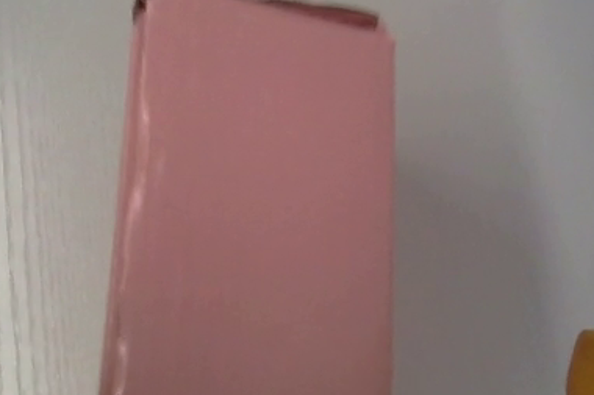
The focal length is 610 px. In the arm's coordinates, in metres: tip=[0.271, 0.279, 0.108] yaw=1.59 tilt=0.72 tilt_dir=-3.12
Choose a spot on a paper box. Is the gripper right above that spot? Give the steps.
Paper box: pixel (258, 250)
Spot straight below the gripper: (282, 356)
Offset right in the image ≈ -0.004 m
Offset up in the image ≈ 0.015 m
Image right, in the arm's axes = (cos(yaw), sin(yaw)) = (cos(1.59), sin(1.59)) = (-0.019, 1.000)
Image up, in the arm's axes = (-sin(yaw), cos(yaw)) = (-1.000, -0.019)
Move = offset right · image right + offset up · image up = -0.004 · (-0.019, 1.000) + 0.015 · (-1.000, -0.019) = (-0.015, -0.004) m
New position = tip + move = (0.271, 0.279) + (-0.015, -0.004) = (0.256, 0.275) m
Distance to move = √((-0.015)² + (-0.004)²) = 0.016 m
Lined up (within 0.02 m)? 0.016 < 0.02, so yes
